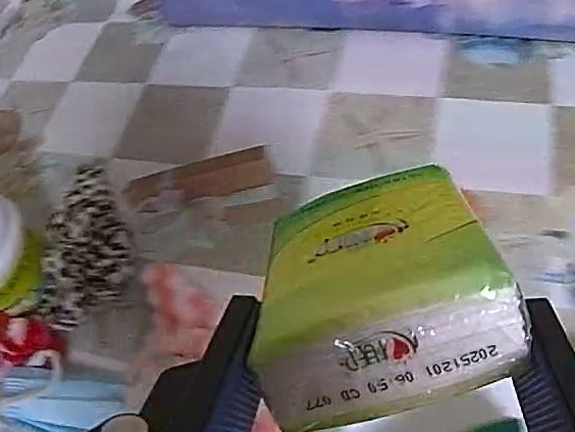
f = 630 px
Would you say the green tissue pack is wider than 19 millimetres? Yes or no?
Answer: yes
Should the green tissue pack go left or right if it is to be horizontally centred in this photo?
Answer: left
